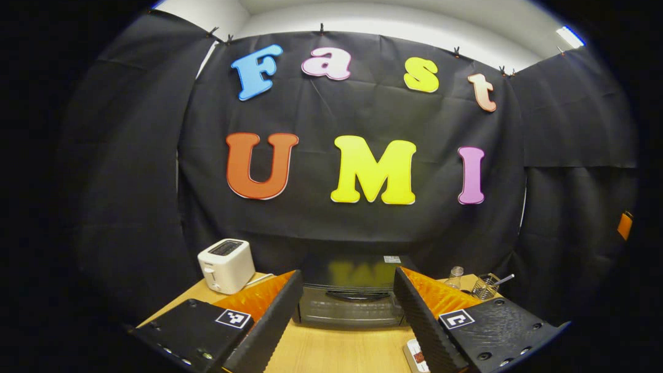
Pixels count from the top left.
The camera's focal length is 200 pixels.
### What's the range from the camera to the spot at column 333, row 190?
0.794 m

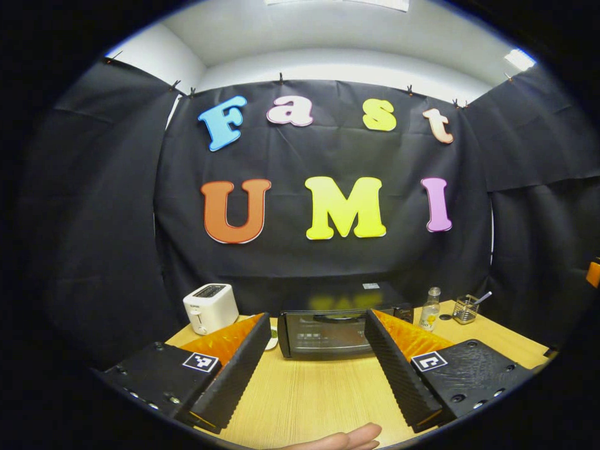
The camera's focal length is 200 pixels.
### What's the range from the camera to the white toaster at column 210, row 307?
0.531 m

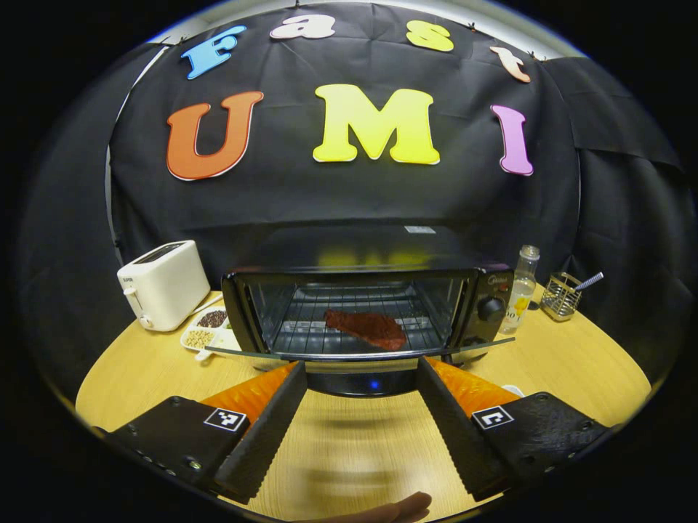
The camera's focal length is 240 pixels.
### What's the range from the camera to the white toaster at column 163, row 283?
0.353 m

